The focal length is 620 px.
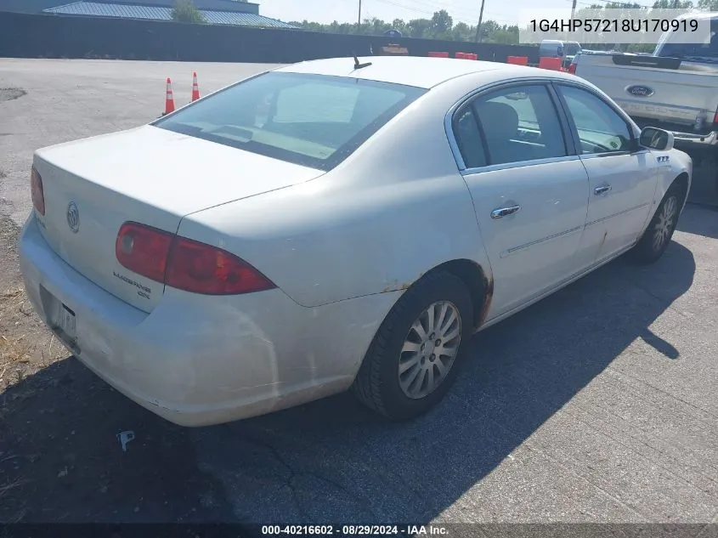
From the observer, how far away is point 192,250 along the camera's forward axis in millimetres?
2186

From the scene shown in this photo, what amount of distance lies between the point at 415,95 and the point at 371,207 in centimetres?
83

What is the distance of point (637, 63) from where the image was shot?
302 inches

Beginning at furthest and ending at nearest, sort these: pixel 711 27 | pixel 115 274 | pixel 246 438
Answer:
pixel 711 27 → pixel 246 438 → pixel 115 274

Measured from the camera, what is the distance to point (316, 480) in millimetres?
2641

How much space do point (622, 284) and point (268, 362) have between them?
11.7ft

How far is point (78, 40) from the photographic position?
25.2 metres

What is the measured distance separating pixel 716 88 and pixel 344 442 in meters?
6.60

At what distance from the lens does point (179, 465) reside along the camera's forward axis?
2652mm

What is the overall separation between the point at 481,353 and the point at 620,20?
41.6ft

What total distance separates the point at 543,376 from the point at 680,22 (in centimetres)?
833

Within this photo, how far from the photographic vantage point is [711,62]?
337 inches

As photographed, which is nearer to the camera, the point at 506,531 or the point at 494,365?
the point at 506,531

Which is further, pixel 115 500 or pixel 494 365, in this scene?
pixel 494 365

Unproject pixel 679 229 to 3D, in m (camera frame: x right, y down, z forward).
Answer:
(3.37, -0.41, 6.51)

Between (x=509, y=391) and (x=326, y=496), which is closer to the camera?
(x=326, y=496)

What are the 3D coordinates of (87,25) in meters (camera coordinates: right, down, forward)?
(-11.15, -9.99, 25.47)

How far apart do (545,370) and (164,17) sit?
59.7 metres

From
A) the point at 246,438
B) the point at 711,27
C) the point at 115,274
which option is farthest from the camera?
the point at 711,27

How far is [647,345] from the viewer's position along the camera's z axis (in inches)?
157

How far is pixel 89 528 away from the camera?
2.32m

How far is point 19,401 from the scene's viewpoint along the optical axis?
3004 millimetres

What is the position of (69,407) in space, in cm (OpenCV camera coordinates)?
(-139, 67, 298)
